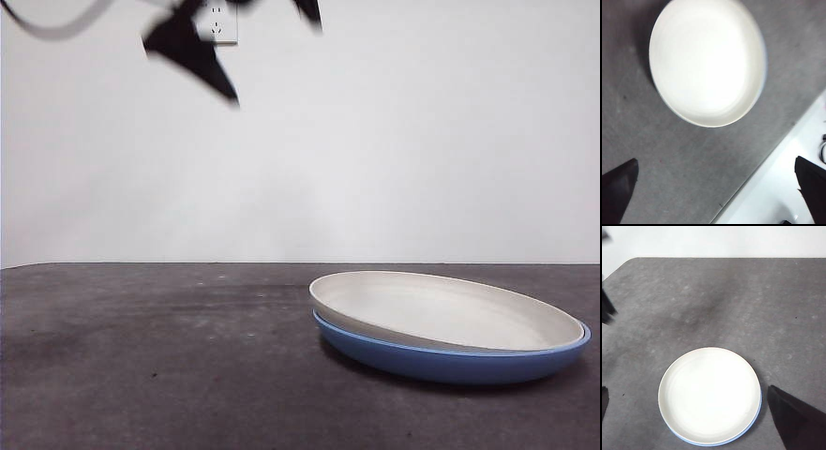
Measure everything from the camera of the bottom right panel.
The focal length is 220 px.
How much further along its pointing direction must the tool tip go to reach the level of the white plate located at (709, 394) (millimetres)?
277 millimetres
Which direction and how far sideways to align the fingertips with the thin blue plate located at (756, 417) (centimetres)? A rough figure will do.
right: 12 centimetres
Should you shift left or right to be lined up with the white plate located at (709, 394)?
right
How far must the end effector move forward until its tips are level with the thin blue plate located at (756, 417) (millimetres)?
206 millimetres
